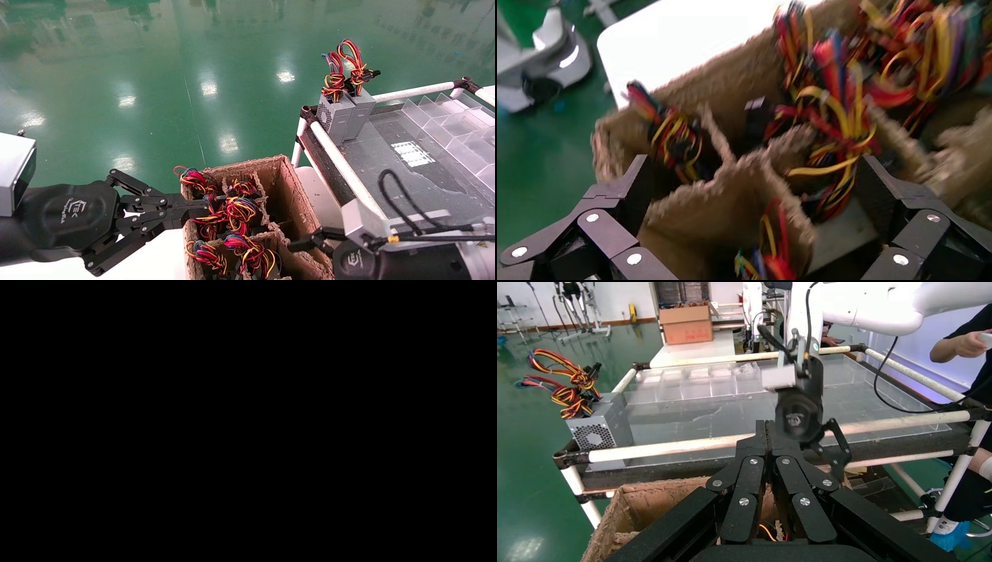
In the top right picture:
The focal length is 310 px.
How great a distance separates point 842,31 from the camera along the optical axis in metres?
0.284

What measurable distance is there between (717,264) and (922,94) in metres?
0.272

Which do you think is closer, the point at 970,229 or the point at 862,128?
the point at 970,229

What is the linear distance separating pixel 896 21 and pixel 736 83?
0.453ft

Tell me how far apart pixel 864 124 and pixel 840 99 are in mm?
31

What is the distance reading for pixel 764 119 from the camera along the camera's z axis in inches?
9.85

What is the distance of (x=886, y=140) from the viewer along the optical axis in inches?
9.08

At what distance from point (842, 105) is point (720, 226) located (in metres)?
0.159

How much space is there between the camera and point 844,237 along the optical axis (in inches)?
11.90

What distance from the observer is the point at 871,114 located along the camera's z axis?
9.20 inches

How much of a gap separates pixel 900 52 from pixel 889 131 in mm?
59

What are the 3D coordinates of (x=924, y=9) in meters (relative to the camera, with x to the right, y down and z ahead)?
(0.135, -0.099, 0.239)

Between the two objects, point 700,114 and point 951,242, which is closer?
point 951,242

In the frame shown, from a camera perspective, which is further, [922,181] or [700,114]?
[700,114]

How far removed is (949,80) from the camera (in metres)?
0.204

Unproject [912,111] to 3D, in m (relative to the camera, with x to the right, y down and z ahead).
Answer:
(0.132, -0.022, 0.247)

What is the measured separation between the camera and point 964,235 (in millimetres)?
94

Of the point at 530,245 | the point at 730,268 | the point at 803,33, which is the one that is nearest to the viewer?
the point at 530,245

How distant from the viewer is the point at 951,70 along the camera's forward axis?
197mm

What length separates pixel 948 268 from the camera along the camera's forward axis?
96mm

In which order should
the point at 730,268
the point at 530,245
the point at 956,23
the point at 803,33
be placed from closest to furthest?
1. the point at 530,245
2. the point at 956,23
3. the point at 803,33
4. the point at 730,268

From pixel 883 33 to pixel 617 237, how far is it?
0.799 feet

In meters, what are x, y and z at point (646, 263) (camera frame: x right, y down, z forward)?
(-0.025, 0.032, 0.078)
